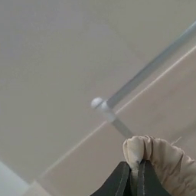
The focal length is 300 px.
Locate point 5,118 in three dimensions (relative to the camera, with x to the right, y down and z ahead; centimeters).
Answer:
(-31.3, 7.5, 109.7)

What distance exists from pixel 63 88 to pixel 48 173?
0.382 meters

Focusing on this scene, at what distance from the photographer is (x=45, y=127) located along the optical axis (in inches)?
41.26

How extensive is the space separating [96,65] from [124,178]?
0.764 m

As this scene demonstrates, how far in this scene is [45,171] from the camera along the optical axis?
3.766ft

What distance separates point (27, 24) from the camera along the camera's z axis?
2.944ft

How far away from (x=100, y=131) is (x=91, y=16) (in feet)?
1.157

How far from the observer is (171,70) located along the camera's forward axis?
2.586ft

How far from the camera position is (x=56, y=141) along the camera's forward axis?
1.057 meters

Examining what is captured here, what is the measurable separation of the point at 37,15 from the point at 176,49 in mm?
388

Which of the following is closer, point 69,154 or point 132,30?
point 132,30

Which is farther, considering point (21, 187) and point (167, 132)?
point (21, 187)

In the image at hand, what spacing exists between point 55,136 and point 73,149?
77 millimetres

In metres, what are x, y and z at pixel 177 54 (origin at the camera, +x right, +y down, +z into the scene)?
(0.202, -0.113, 0.767)

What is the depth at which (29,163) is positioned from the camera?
115.7 cm

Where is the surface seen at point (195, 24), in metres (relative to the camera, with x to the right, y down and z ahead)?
(0.231, -0.174, 0.711)

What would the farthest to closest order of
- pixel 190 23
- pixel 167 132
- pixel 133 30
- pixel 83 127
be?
pixel 83 127
pixel 167 132
pixel 133 30
pixel 190 23

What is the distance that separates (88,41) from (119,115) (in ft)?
0.765

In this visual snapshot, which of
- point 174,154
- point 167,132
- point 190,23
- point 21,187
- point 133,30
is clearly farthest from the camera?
point 21,187

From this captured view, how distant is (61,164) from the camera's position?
1.108m

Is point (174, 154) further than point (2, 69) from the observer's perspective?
No

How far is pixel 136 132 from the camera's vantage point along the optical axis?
36.09 inches

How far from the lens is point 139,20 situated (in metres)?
0.766
